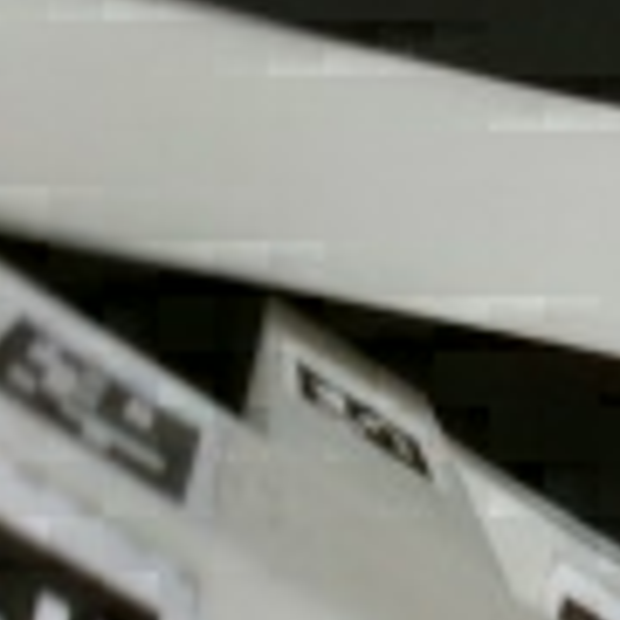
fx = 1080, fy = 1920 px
The z-distance from the camera to the spot at (x=292, y=148) is 16.0 centimeters.
The depth of the spot at (x=237, y=265) is 16.1 centimeters.
The distance of the spot at (x=182, y=554) from the spot at (x=237, y=265) is about 6.2 centimeters.
The spot at (x=196, y=506) has a depth from the camera of 10.5 centimeters.
The range from the camera to the spot at (x=547, y=141) is 16.2 centimeters.
The estimated depth of the spot at (x=10, y=175) from the camera is 15.8 centimeters.
